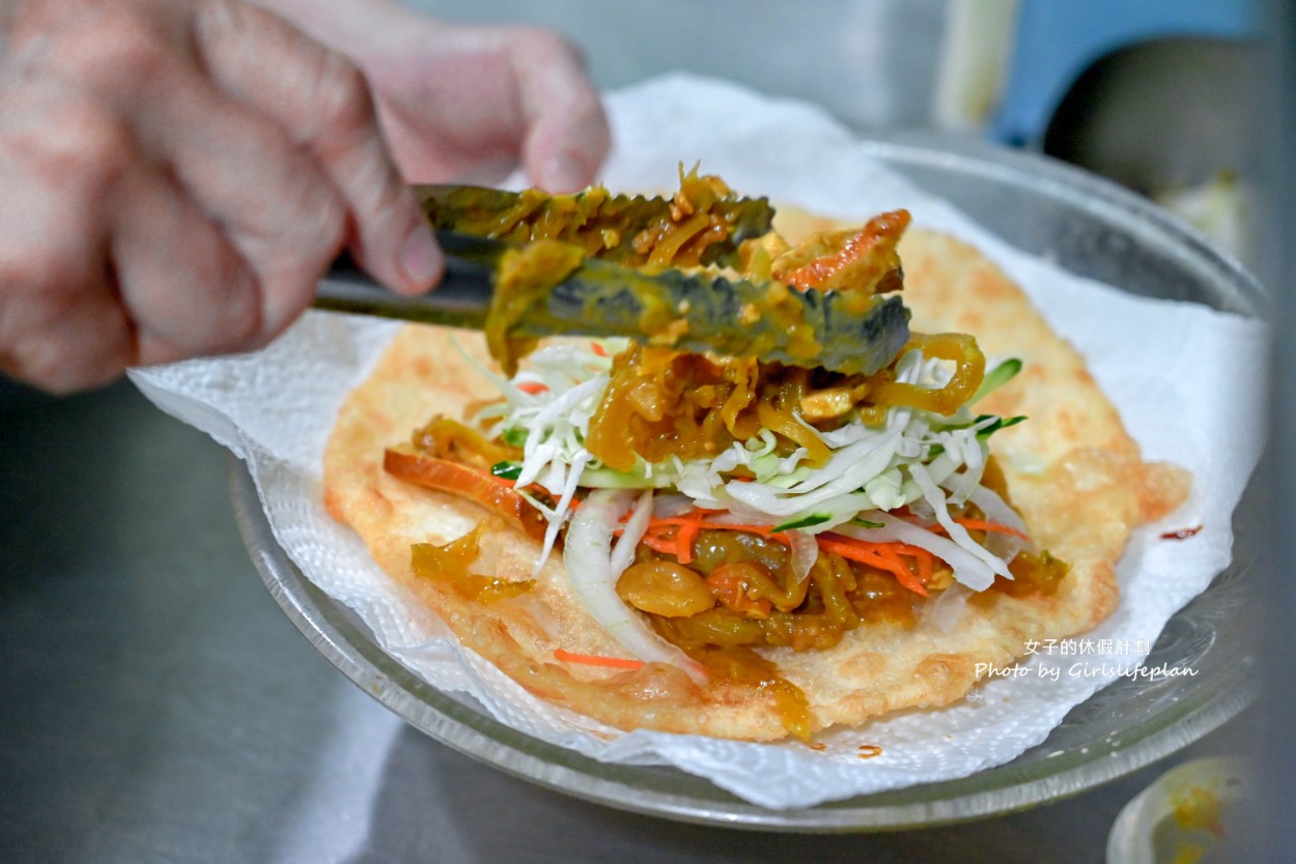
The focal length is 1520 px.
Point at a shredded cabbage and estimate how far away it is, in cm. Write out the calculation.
Location: (768, 477)
Edge pixels: (477, 419), (1010, 508)
Size in the image = sqrt((1010 - 477)^2 + (508 - 419)^2) = 540 px
Physical size ≈ 11.5 cm
Depth = focal length * physical size / size in the image = 1520 * 11.5 / 540 = 32.4 cm
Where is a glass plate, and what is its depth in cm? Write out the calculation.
Location: (1024, 781)
Edge pixels: (480, 758), (1258, 315)
Size in the image = sqrt((1258 - 480)^2 + (758 - 315)^2) = 895 px
Physical size ≈ 17.6 cm
Depth = focal length * physical size / size in the image = 1520 * 17.6 / 895 = 29.9 cm
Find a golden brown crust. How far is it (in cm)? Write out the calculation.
Location: (870, 660)
Edge pixels: (377, 556), (1181, 491)
Size in the image = sqrt((1181 - 377)^2 + (556 - 491)^2) = 807 px
Physical size ≈ 18.2 cm
Depth = focal length * physical size / size in the image = 1520 * 18.2 / 807 = 34.3 cm
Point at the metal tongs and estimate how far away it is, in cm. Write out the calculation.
Location: (631, 290)
Edge pixels: (341, 259), (906, 326)
Size in the image = sqrt((906 - 341)^2 + (326 - 259)^2) = 569 px
Physical size ≈ 10.5 cm
Depth = focal length * physical size / size in the image = 1520 * 10.5 / 569 = 28.0 cm
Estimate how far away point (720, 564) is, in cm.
32.2
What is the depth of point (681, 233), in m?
0.320
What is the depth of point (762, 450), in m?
0.316
